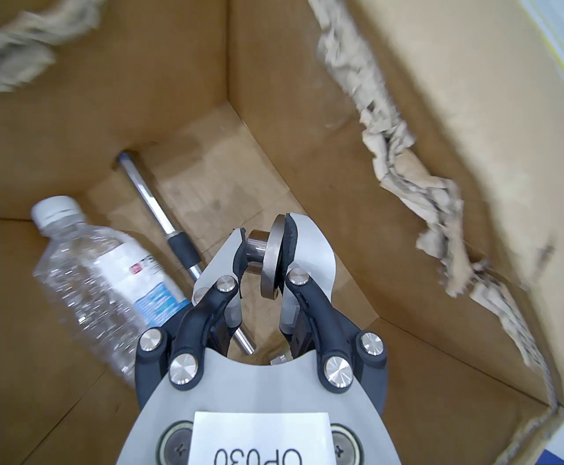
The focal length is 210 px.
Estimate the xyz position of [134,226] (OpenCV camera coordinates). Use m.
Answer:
(-0.138, -0.001, 0.215)

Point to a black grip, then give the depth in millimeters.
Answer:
(184, 250), 203 millimeters

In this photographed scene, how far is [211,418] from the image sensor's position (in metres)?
0.07

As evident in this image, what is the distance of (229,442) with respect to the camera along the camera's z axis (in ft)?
0.20

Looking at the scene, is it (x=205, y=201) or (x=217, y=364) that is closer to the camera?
(x=217, y=364)

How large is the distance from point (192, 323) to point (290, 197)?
19.0 cm

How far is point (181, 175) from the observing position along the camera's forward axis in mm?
223

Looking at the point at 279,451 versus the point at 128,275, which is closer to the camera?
the point at 279,451

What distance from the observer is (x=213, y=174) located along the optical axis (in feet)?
0.75

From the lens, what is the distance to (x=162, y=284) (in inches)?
7.21

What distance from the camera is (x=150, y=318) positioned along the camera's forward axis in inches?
6.70

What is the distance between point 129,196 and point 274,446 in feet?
0.77

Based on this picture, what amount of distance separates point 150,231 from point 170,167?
0.07 meters

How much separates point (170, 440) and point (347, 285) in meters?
0.22

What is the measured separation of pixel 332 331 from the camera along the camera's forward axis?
0.07 m

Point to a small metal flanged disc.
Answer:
(272,264)

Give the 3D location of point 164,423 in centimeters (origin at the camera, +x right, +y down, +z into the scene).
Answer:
(-3.4, 6.2, 6.5)

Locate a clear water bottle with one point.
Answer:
(99, 286)

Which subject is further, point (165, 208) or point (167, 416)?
point (165, 208)

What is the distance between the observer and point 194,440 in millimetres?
62
